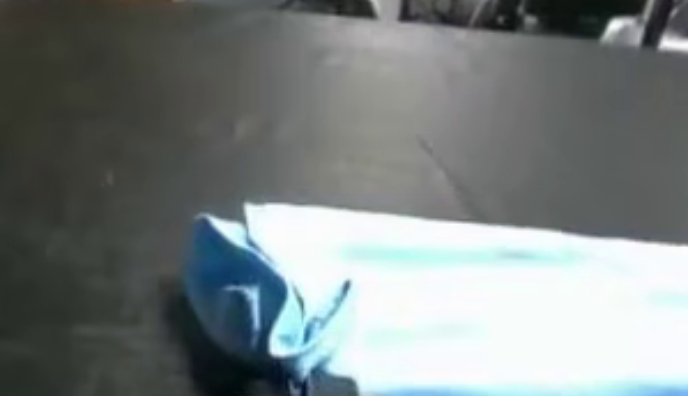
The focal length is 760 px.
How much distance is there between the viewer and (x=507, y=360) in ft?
0.878

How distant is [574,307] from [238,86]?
23.3cm

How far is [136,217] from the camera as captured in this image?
0.974ft

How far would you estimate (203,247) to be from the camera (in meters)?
0.254

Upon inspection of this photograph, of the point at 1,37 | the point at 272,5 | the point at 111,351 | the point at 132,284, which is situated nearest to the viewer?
the point at 111,351

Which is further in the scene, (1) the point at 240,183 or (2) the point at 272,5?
(2) the point at 272,5

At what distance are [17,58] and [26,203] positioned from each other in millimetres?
174

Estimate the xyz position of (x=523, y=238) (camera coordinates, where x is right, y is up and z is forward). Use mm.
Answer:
(71, -16, 312)

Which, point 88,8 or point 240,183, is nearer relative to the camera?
point 240,183

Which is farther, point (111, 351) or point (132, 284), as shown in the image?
point (132, 284)

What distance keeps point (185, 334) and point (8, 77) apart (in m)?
0.234

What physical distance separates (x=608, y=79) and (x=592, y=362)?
316mm

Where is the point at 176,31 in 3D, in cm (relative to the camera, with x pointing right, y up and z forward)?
(-11.5, 11.3, 50.9)

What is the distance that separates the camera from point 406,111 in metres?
0.439

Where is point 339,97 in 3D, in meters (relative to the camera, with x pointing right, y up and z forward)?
(-0.004, 0.058, 0.443)

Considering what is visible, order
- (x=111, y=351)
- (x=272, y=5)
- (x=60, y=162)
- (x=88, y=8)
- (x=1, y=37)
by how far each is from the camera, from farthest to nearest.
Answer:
(x=272, y=5) → (x=88, y=8) → (x=1, y=37) → (x=60, y=162) → (x=111, y=351)

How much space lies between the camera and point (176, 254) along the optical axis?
10.96 inches

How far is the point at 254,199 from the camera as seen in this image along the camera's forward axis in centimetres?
32.5

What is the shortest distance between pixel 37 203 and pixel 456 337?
0.171 metres

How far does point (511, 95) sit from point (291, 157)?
0.595 feet

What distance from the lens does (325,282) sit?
0.279 meters

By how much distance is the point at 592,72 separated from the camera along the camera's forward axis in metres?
0.549

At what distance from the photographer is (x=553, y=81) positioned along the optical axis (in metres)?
0.519
